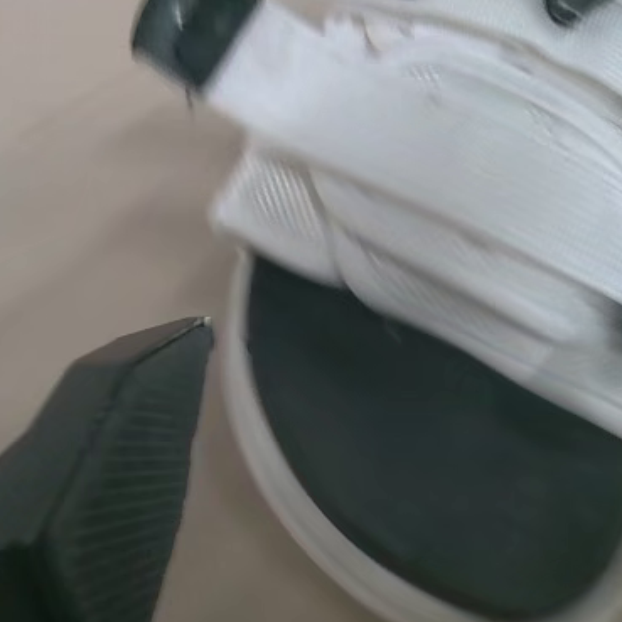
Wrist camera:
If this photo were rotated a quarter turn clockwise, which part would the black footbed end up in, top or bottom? bottom
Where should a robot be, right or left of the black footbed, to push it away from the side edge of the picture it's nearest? right
